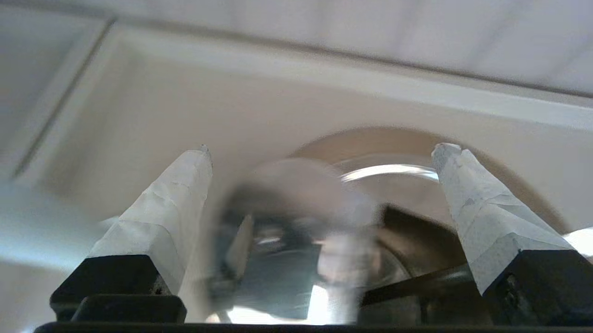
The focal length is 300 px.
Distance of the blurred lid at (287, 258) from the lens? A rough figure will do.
204 mm

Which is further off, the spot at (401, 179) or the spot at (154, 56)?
the spot at (154, 56)

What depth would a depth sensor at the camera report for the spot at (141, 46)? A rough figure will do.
320 mm

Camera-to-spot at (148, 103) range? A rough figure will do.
298 mm

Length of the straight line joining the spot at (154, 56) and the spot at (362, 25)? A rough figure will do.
220 mm

